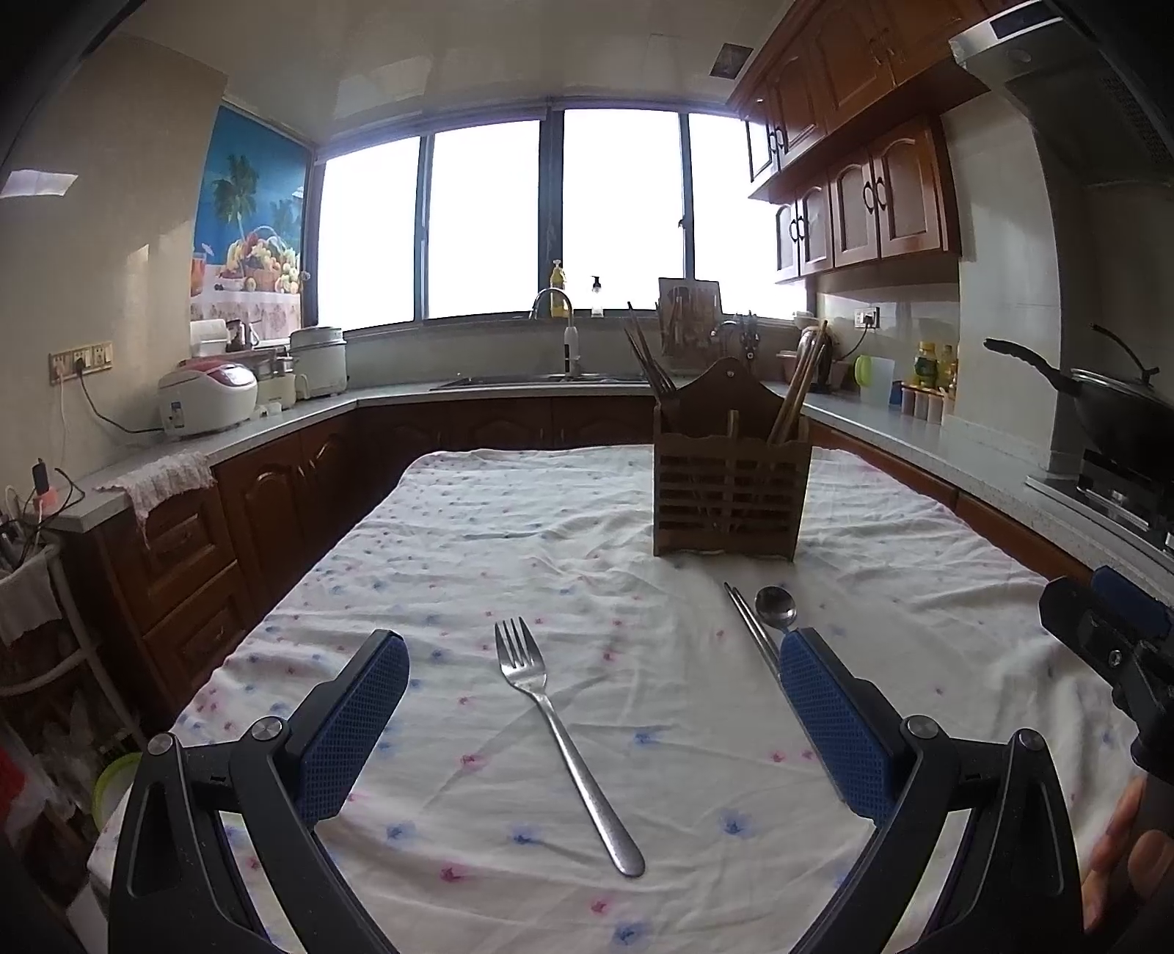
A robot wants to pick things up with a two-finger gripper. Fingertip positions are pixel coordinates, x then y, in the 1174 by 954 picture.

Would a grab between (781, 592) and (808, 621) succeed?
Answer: No

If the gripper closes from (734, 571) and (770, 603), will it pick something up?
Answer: No

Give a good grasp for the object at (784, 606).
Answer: [[739, 616], [806, 602]]

